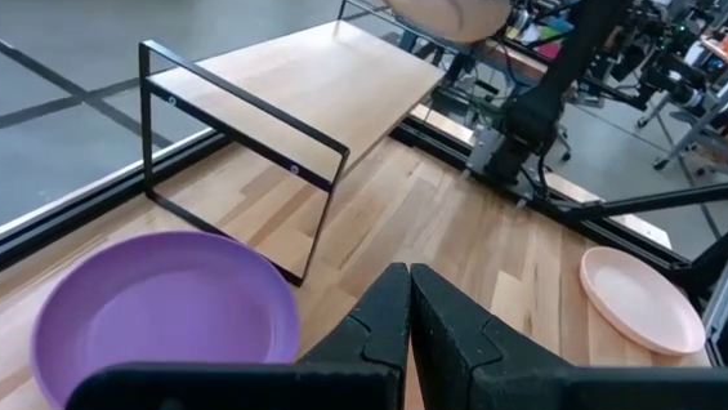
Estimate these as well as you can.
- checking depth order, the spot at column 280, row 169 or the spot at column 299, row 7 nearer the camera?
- The spot at column 280, row 169
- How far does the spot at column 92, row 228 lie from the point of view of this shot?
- 41.2 cm
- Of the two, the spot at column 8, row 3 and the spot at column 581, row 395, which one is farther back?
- The spot at column 8, row 3
